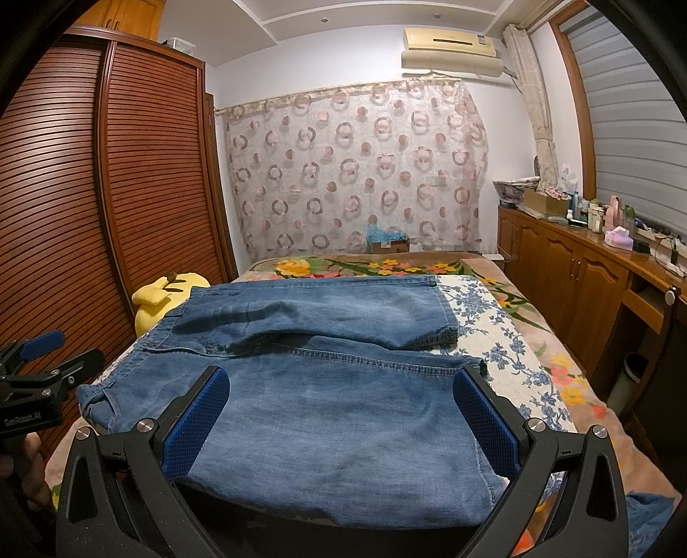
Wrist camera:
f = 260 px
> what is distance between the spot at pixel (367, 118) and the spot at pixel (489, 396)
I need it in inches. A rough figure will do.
The spot at pixel (367, 118) and the spot at pixel (489, 396) are 90 inches apart.
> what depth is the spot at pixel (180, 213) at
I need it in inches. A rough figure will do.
The spot at pixel (180, 213) is at a depth of 44 inches.
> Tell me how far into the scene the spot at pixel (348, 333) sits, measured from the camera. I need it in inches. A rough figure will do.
The scene depth at the spot at pixel (348, 333) is 11 inches.
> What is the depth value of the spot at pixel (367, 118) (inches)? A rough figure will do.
The depth of the spot at pixel (367, 118) is 72 inches.
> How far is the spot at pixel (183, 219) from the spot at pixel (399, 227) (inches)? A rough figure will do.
Taking depth into account, the spot at pixel (183, 219) and the spot at pixel (399, 227) are 65 inches apart.
